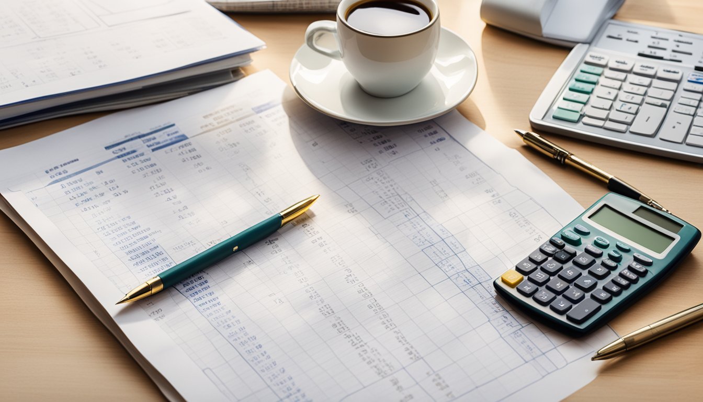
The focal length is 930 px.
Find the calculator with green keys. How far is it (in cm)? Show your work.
Pixel: (598, 265)
Opposite edges: (513, 304), (686, 222)
Apparent span = √((686 − 513)² + (304 − 222)²) = 191 px
Actual span ≈ 11.8 cm
Distance from the camera = focal length × actual span / apparent span = 930 × 11.8 / 191 = 57.5 cm
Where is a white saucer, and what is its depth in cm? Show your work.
Pixel: (386, 111)
Opposite edges: (295, 90), (475, 81)
Apparent span = √((475 − 295)² + (90 − 81)²) = 180 px
Actual span ≈ 13.8 cm
Distance from the camera = focal length × actual span / apparent span = 930 × 13.8 / 180 = 71.3 cm
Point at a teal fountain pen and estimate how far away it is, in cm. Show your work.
Pixel: (218, 252)
Opposite edges: (117, 303), (318, 196)
Apparent span = √((318 − 117)² + (303 − 196)²) = 228 px
Actual span ≈ 14.5 cm
Distance from the camera = focal length × actual span / apparent span = 930 × 14.5 / 228 = 59.1 cm
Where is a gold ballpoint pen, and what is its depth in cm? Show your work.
Pixel: (587, 167)
Opposite edges: (515, 131), (670, 212)
Apparent span = √((670 − 515)² + (212 − 131)²) = 175 px
Actual span ≈ 12.3 cm
Distance from the camera = focal length × actual span / apparent span = 930 × 12.3 / 175 = 65.4 cm
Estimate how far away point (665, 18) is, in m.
0.815
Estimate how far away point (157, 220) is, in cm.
62.6
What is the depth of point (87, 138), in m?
0.692
